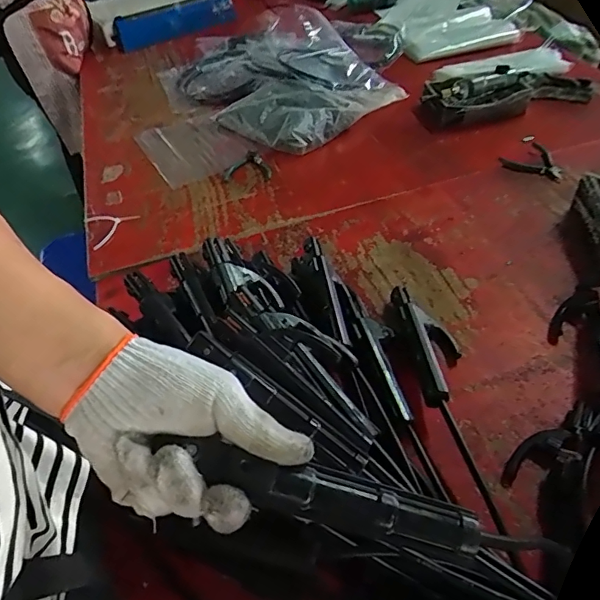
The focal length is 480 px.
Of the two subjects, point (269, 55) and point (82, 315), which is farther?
point (269, 55)

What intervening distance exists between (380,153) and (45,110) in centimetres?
110.6

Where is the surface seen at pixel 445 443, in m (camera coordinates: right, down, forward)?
(0.162, 0.160, 0.537)

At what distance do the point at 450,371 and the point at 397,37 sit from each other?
1.044 meters

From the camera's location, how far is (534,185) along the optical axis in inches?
33.69

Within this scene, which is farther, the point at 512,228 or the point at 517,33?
the point at 517,33

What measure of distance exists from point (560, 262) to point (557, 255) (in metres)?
0.019

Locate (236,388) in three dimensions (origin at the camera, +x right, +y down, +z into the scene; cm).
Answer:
(-3.9, 5.4, 29.5)

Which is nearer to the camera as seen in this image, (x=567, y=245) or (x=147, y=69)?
(x=567, y=245)

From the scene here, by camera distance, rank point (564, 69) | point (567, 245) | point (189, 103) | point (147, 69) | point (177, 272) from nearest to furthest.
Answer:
point (177, 272) < point (567, 245) < point (564, 69) < point (189, 103) < point (147, 69)

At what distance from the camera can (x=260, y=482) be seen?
0.931 ft

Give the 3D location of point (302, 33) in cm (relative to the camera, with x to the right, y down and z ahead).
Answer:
(0.6, -69.7, 126.0)

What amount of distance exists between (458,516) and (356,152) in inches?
33.20

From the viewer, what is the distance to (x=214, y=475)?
0.281m

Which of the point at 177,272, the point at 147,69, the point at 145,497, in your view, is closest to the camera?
the point at 145,497

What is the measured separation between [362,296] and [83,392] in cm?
48.9

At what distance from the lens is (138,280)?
0.622 meters

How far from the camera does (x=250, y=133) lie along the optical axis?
1.076 meters

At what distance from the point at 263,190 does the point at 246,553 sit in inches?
26.91

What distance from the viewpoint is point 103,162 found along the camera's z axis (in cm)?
107.7

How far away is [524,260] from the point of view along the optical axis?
2.422 ft

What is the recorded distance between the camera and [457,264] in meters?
0.746

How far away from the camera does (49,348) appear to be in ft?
0.941
